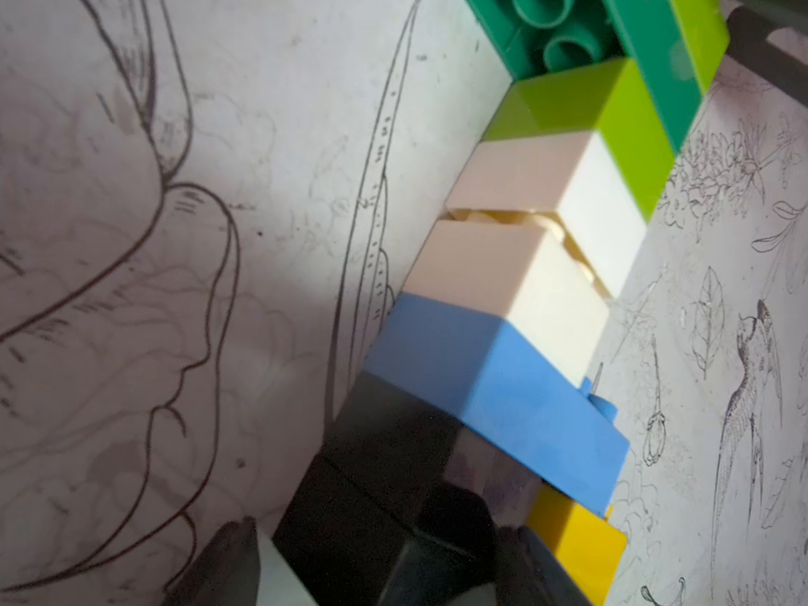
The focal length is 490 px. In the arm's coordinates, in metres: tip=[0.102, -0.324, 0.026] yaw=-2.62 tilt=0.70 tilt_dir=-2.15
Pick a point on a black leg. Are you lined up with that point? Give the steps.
Black leg: at (384, 529)
Going straight down, the gripper lands at: (379, 553)
Error right in the image ≈ -0.003 m
Error up in the image ≈ 0.009 m
Image right, in the arm's axes = (cos(yaw), sin(yaw)) = (cos(-2.62), sin(-2.62)) = (-0.867, -0.498)
Image up, in the arm's axes = (-sin(yaw), cos(yaw)) = (0.498, -0.867)
Move = error right × image right + error up × image up = -0.003 × (-0.867, -0.498) + 0.009 × (0.498, -0.867) = (0.007, -0.006) m
Goal = tip + move = (0.102, -0.324) + (0.007, -0.006) = (0.109, -0.330) m
Length of the move = √(0.007² + (-0.006)²) = 0.009 m
Lined up (within 0.02 m)? 0.009 < 0.02, so yes
